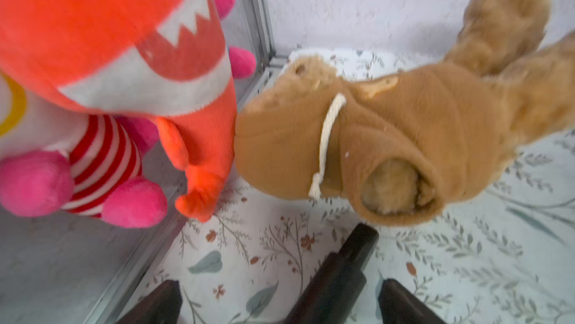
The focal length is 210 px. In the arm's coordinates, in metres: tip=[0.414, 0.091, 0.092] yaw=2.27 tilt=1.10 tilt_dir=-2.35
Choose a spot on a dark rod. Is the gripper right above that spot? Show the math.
Dark rod: pixel (324, 294)
Spot straight below the gripper: (303, 301)
Gap right in the picture: about 0.013 m
Gap up in the picture: about 0.003 m
Picture right, in the arm's axes = (cos(yaw), sin(yaw)) = (cos(2.27), sin(2.27)) = (-0.644, 0.765)
Picture up, in the arm's axes = (-sin(yaw), cos(yaw)) = (-0.765, -0.644)
Move = gap right * picture right + gap up * picture up = 0.013 * (-0.644, 0.765) + 0.003 * (-0.765, -0.644) = (-0.011, 0.008) m
Target = tip + move = (0.414, 0.091) + (-0.011, 0.008) = (0.403, 0.099) m
Distance to move = sqrt((-0.011)^2 + 0.008^2) = 0.014 m
Lined up (within 0.02 m)? 0.014 < 0.02, so yes
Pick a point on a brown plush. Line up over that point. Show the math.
Brown plush: pixel (374, 139)
Spot straight below the gripper: (303, 301)
Gap right in the picture: about 0.047 m
Gap up in the picture: about 0.059 m
Picture right, in the arm's axes = (cos(yaw), sin(yaw)) = (cos(2.27), sin(2.27)) = (-0.644, 0.765)
Picture up, in the arm's axes = (-sin(yaw), cos(yaw)) = (-0.765, -0.644)
Move = gap right * picture right + gap up * picture up = 0.047 * (-0.644, 0.765) + 0.059 * (-0.765, -0.644) = (-0.075, -0.002) m
Target = tip + move = (0.414, 0.091) + (-0.075, -0.002) = (0.339, 0.089) m
Distance to move = sqrt((-0.075)^2 + (-0.002)^2) = 0.075 m
Lined up before moving (within 0.02 m)? 0.075 >= 0.02, so no
